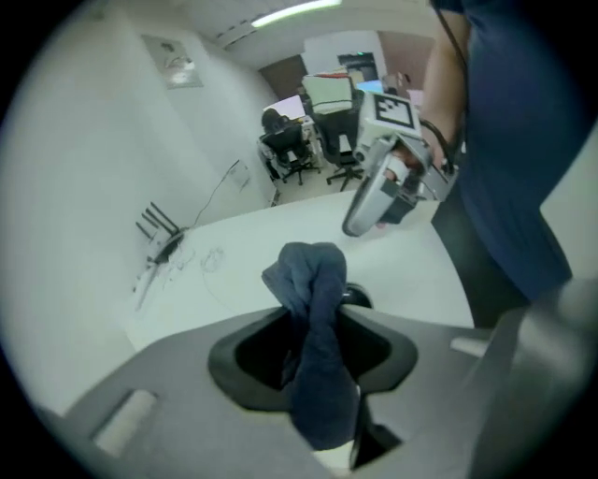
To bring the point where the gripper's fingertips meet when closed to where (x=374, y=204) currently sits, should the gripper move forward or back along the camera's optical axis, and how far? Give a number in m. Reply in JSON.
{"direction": "forward", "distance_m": 0.035}

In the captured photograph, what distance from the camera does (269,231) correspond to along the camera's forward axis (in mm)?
397

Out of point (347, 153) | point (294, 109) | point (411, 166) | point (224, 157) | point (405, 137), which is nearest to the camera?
point (405, 137)

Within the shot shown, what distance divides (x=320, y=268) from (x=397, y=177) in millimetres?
133

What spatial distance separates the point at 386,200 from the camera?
14.0 cm

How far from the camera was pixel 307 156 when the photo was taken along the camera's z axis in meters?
1.67

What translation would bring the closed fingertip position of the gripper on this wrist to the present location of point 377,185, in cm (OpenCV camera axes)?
(7.2, -11.0, 3.0)

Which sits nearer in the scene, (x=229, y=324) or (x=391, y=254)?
(x=229, y=324)

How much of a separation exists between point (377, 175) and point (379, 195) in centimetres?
2.4

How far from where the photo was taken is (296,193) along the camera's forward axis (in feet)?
6.10

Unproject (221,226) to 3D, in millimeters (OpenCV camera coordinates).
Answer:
(-323, -40, 498)

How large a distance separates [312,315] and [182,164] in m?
1.21

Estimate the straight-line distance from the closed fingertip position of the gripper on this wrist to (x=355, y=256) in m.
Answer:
0.18

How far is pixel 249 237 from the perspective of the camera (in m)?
0.41

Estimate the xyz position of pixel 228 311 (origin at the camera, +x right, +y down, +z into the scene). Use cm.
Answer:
(-17.0, 16.6, 26.9)

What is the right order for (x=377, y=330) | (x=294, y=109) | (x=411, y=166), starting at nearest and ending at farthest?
1. (x=377, y=330)
2. (x=411, y=166)
3. (x=294, y=109)

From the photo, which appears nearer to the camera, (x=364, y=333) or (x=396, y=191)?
(x=364, y=333)

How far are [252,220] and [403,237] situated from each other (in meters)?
0.44

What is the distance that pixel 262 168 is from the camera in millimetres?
1617

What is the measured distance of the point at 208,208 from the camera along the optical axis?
834 millimetres

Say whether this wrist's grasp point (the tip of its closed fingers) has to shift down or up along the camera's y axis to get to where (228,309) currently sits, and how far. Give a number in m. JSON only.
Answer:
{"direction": "down", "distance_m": 0.109}

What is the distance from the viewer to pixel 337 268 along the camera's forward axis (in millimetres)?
104

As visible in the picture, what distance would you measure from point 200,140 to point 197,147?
72mm

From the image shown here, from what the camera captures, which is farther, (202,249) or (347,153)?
(347,153)

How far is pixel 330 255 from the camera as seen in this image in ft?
0.35

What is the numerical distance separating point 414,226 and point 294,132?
1539 mm

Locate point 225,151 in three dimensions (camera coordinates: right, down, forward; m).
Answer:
(-0.669, -0.728, 0.984)
